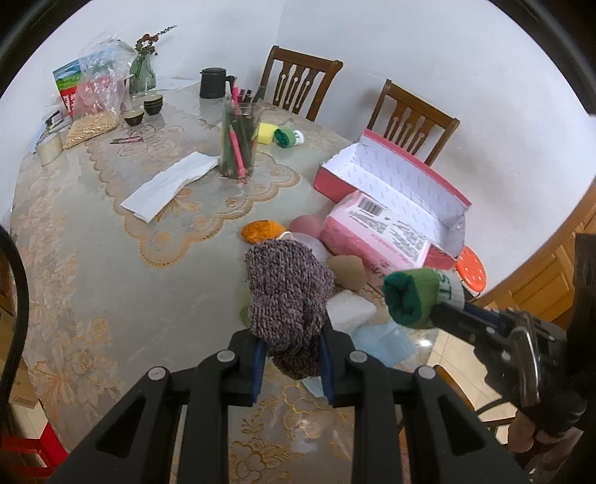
<question>Determine the physical width of the grey-purple knit sock at (290, 285). Answer in a sentence.</question>
<answer>The estimated width of the grey-purple knit sock at (290, 285) is 0.036 m.</answer>
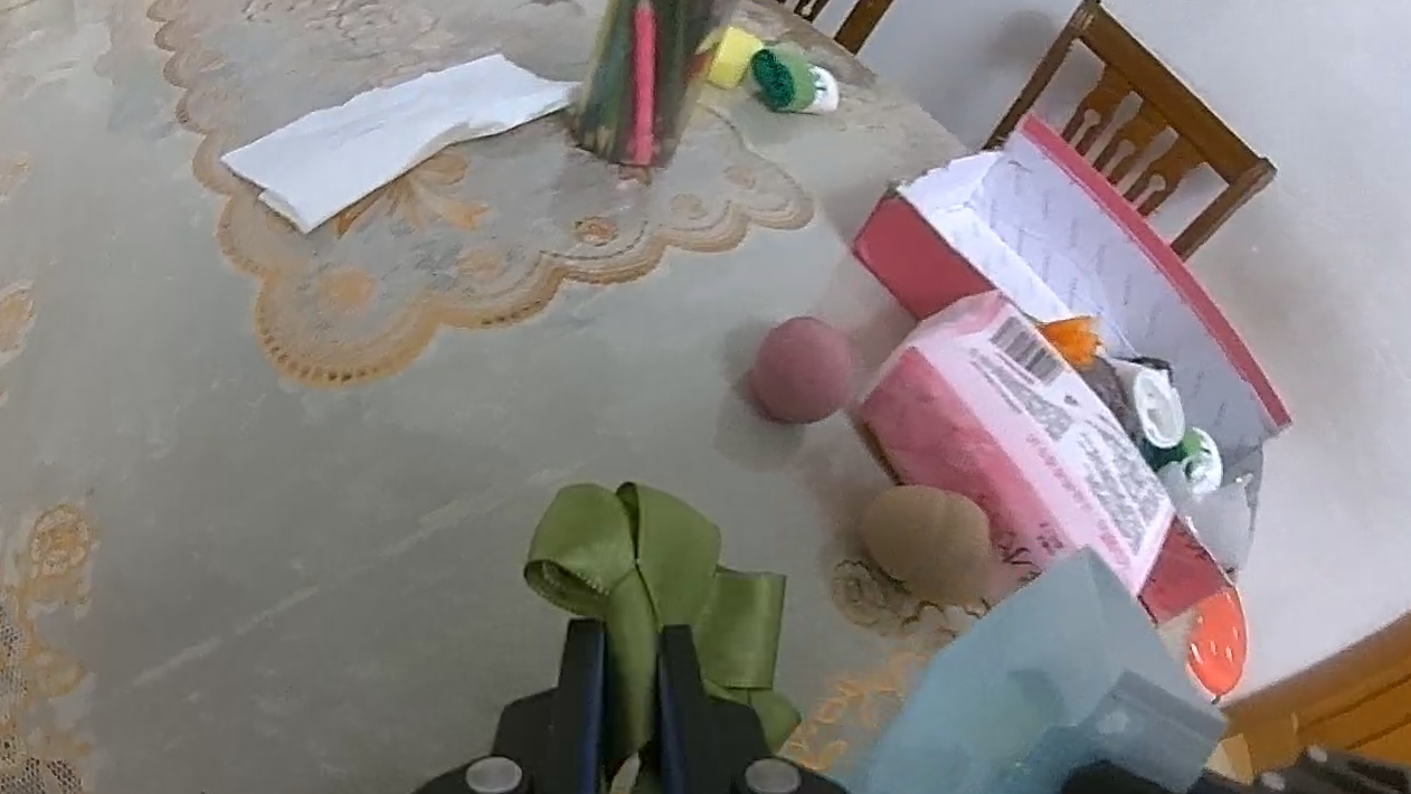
<question>Determine the physical width of the dull red ball at (805, 366). Answer in a sentence.</question>
<answer>The estimated width of the dull red ball at (805, 366) is 0.039 m.</answer>
